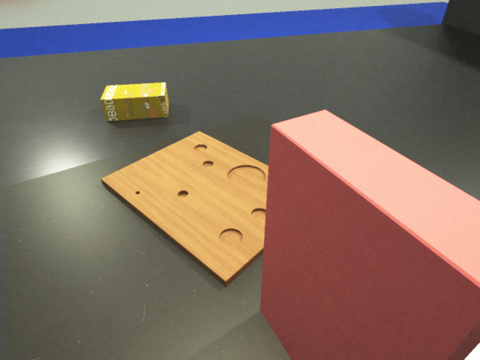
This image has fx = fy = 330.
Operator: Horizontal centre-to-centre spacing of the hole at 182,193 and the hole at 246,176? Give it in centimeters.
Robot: 8 cm
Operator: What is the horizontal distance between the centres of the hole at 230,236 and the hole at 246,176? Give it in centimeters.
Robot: 10 cm
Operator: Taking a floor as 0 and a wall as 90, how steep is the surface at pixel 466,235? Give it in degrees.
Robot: 0°
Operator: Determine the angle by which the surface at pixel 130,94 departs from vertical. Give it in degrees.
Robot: 89°
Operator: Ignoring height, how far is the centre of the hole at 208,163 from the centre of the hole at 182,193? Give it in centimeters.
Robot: 6 cm
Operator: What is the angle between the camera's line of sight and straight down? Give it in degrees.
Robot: 52°
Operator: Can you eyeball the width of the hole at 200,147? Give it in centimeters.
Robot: 2 cm
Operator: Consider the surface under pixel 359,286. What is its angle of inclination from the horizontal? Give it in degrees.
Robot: 90°
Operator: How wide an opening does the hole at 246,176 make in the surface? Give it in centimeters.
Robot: 5 cm
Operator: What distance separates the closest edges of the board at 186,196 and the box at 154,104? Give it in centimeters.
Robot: 9 cm
